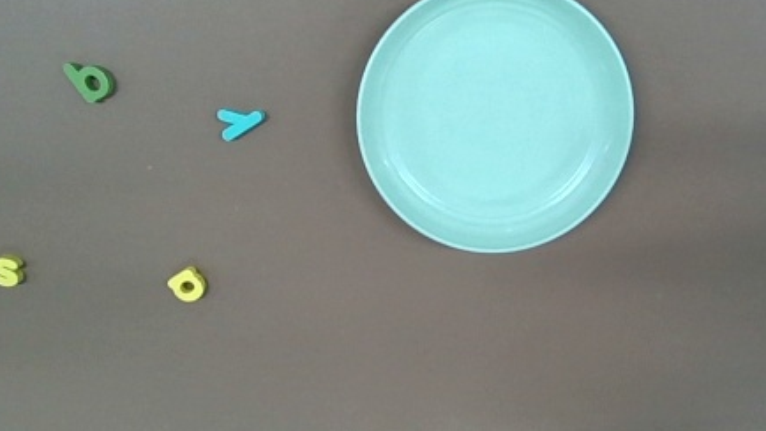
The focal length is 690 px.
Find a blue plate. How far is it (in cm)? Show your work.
Pixel: (495, 117)
Endpoints: (357, 114), (632, 114)
Apparent size = 632 - 357 = 275 px
Real size ≈ 19.7 cm
Distance from the camera = focal length · real size / apparent size = 690 · 19.7 / 275 = 49.4 cm
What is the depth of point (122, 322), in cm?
56.5
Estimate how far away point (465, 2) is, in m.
0.477
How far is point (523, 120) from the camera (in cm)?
51.1
